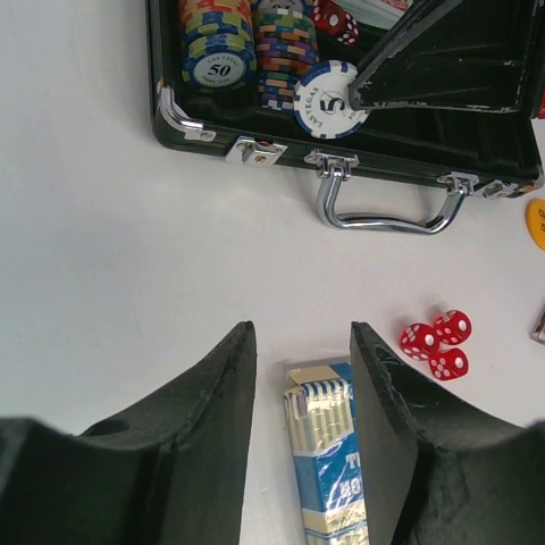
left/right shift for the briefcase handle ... Right by 17 millimeters.
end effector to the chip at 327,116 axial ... 142 millimeters.
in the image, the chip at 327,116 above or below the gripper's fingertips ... Above.
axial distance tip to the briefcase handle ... 142 millimeters.
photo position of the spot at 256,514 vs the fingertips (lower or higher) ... Lower.
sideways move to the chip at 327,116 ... Right by 12 millimeters.
